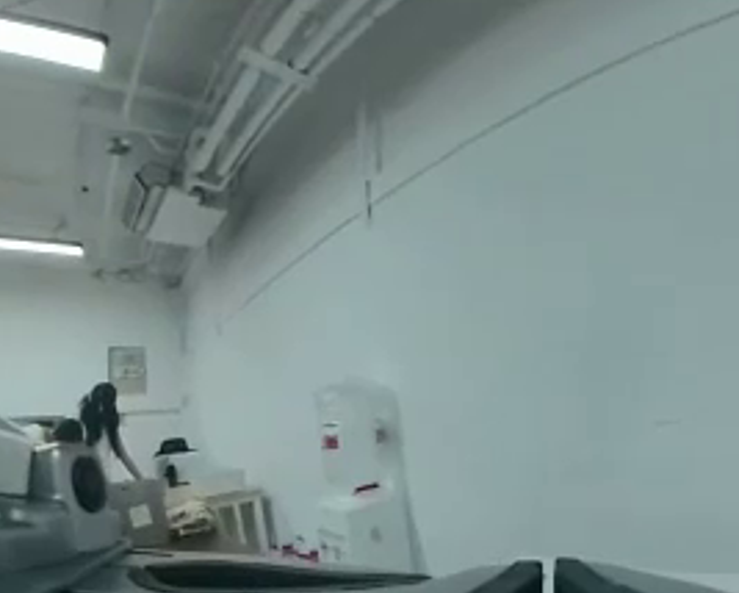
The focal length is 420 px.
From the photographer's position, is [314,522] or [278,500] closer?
[314,522]

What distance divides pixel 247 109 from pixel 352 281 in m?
1.161

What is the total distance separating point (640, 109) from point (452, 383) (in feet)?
3.514

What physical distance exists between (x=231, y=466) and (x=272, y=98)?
2.935 metres

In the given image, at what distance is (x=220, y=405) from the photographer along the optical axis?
12.918 feet

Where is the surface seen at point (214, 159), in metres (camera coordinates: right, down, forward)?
(-1.024, -0.873, 2.847)

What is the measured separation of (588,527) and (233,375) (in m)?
3.129

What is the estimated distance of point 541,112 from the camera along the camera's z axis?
1248mm

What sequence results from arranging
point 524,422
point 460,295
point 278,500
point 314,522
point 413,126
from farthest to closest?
point 278,500, point 314,522, point 413,126, point 460,295, point 524,422

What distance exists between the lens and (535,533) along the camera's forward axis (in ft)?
3.558

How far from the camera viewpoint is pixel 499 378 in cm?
126.8

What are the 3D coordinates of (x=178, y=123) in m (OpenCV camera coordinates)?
(-1.390, -1.199, 3.050)

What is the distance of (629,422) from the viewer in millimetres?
881

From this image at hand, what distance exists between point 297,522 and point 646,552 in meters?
2.189

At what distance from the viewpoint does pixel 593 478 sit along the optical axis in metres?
0.944

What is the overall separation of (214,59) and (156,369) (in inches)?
147.46

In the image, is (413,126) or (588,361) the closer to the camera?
(588,361)

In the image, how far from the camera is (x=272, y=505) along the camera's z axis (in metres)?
2.836

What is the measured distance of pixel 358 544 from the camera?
1.458 m

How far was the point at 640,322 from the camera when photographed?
0.891 m

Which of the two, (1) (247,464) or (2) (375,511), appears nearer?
(2) (375,511)

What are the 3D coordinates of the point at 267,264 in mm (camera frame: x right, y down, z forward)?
(-702, -219, 3067)

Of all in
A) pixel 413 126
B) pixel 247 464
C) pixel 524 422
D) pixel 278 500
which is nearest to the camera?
pixel 524 422
